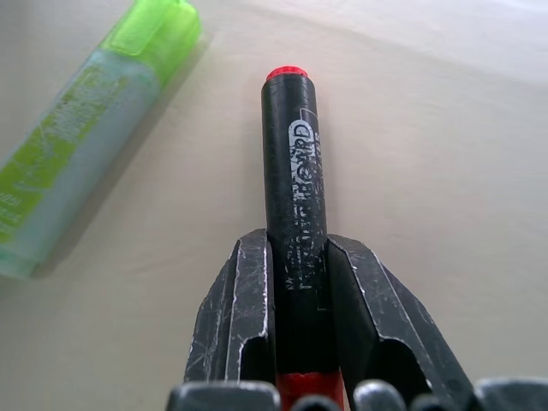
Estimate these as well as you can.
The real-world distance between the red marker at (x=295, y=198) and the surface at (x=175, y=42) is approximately 0.082m.
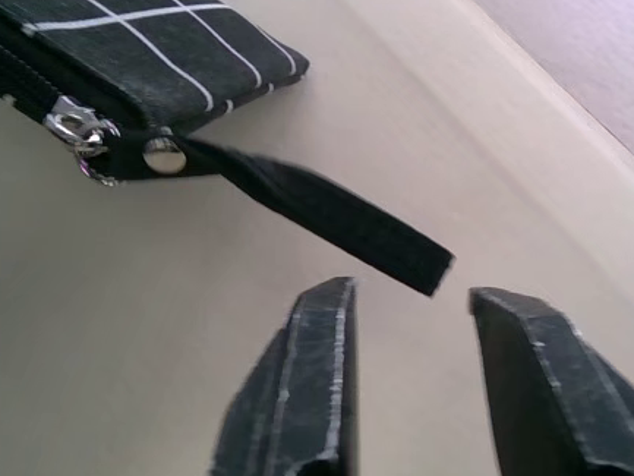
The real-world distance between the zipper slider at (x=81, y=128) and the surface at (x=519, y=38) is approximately 0.202m.
